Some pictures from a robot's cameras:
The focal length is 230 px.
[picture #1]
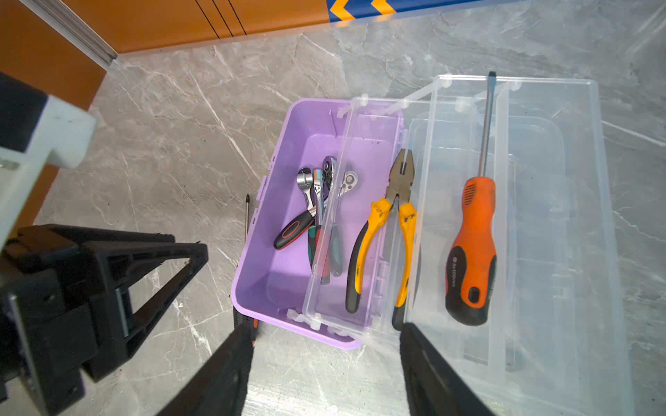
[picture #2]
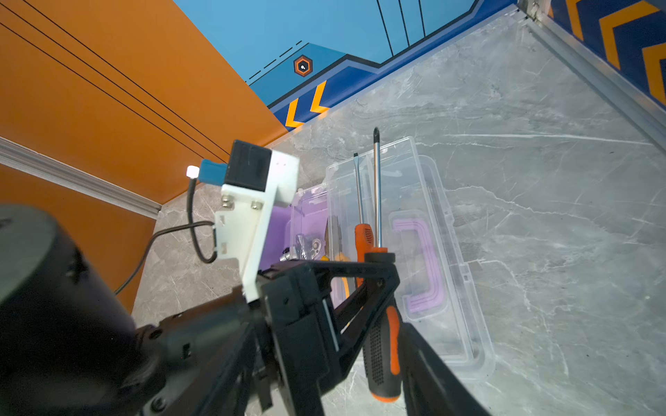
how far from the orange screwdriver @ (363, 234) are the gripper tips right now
Roughly 181 mm.

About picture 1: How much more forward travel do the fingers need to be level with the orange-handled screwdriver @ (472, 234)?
Around 82 mm to go.

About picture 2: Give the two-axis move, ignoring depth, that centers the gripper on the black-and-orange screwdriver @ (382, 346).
Correction is 40 mm to the right and 67 mm down.

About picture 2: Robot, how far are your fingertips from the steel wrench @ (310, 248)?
My estimate: 348 mm.

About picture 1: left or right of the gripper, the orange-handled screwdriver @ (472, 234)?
I'm going with right.

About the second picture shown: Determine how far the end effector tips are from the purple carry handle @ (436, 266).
Roughly 299 mm.

